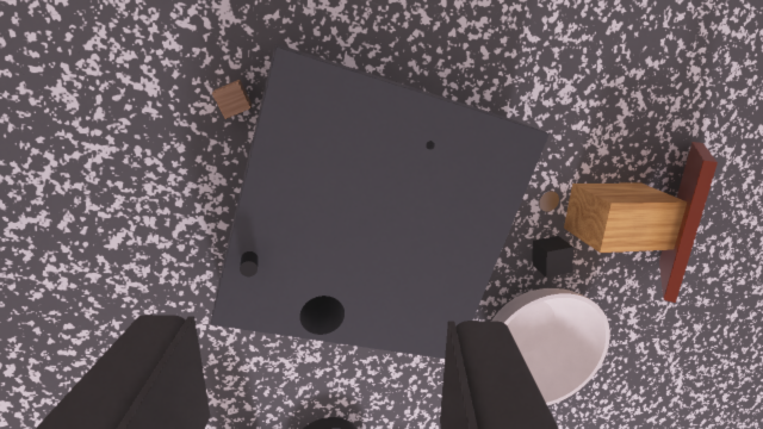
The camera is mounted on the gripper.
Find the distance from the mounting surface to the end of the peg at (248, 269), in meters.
0.017 metres
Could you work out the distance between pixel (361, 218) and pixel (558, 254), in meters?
0.222 metres
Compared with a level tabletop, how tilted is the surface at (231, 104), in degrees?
0 degrees
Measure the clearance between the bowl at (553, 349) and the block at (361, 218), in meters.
0.042 metres
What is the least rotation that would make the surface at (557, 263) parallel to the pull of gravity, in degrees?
90 degrees
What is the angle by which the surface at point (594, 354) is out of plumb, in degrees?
13 degrees
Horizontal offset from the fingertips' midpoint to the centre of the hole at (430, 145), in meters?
0.110 metres
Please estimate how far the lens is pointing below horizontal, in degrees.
66 degrees
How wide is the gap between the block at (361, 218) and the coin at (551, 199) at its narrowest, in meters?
0.065 metres
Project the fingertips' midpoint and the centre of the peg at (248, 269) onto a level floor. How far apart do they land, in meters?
0.111 metres
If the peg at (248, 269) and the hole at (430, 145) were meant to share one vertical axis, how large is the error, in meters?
0.161 metres
